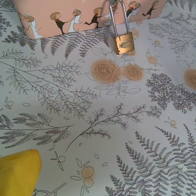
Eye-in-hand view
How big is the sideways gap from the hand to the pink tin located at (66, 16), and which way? Around 0.068 m to the left.
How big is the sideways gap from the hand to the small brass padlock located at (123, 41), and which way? Around 0.008 m to the right.
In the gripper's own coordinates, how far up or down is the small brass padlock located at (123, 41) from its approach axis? 0.045 m up in the tool frame.
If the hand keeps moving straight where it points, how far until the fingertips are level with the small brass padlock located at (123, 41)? About 0.172 m, forward only.
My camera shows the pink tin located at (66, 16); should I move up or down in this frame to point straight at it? Up, in the image.
